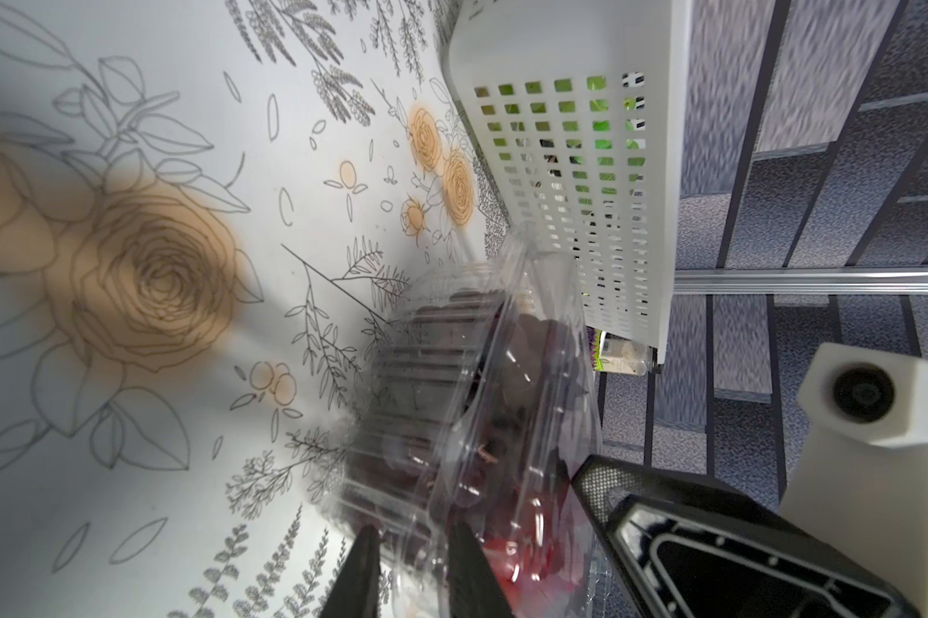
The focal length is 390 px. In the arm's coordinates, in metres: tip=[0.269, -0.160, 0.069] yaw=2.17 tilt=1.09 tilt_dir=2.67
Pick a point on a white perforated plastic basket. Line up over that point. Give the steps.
White perforated plastic basket: pixel (567, 45)
Where the gripper would land: (265, 489)
Error right in the image ≈ 0.088 m
Error up in the image ≈ 0.150 m
Image right, in the arm's axes = (cos(yaw), sin(yaw)) = (cos(2.17), sin(2.17)) = (-0.564, 0.826)
Image up, in the arm's axes = (-sin(yaw), cos(yaw)) = (-0.826, -0.564)
Move = error right × image right + error up × image up = 0.088 × (-0.564, 0.826) + 0.150 × (-0.826, -0.564) = (-0.174, -0.012) m
Target = tip + move = (0.269, -0.160) + (-0.174, -0.012) = (0.095, -0.172) m
Distance to move = √((-0.174)² + (-0.012)²) = 0.174 m
Already lined up (within 0.02 m)? 0.174 ≥ 0.02, so no
